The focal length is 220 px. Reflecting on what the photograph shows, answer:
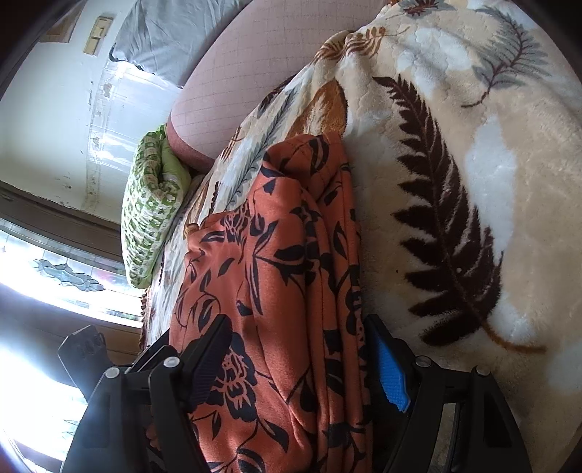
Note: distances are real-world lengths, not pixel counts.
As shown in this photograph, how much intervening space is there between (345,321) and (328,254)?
0.117 ft

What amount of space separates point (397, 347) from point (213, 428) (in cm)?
13.0

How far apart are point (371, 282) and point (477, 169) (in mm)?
88

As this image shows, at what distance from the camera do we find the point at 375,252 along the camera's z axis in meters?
0.130

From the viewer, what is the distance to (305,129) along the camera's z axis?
0.229 m

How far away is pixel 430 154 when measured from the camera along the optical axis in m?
0.111

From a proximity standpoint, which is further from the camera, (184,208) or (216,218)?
(184,208)

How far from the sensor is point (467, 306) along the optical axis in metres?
0.080

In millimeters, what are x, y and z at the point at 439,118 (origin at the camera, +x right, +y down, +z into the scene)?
(91, -87, 98)

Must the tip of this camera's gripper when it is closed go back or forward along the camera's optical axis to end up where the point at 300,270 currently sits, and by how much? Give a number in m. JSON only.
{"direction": "back", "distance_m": 0.022}

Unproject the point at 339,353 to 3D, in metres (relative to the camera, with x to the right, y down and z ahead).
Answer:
(0.021, 0.045, 0.096)

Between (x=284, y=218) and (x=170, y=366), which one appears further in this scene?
(x=284, y=218)

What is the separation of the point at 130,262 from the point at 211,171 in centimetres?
46.3

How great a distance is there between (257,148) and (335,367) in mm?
321

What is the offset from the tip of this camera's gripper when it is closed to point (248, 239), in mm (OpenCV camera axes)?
(-29, -47, 5)

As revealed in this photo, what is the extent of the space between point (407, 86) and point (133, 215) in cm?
72.4

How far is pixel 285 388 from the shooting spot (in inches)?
3.58

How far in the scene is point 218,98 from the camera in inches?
15.75

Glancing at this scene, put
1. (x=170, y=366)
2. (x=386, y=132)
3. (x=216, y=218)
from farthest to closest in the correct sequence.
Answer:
(x=216, y=218), (x=386, y=132), (x=170, y=366)

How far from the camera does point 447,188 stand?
0.100 metres

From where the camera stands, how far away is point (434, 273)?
9.8cm

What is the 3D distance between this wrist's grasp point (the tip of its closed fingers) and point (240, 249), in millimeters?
72

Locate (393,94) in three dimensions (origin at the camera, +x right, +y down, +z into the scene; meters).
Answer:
(0.086, -0.141, 0.141)

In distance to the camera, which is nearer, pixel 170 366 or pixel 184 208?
pixel 170 366

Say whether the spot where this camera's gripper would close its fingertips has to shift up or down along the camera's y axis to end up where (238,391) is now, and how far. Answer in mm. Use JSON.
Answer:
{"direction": "down", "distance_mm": 49}

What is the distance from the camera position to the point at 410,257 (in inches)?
4.39

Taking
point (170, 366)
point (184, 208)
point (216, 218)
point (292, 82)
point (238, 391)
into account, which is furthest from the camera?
point (184, 208)
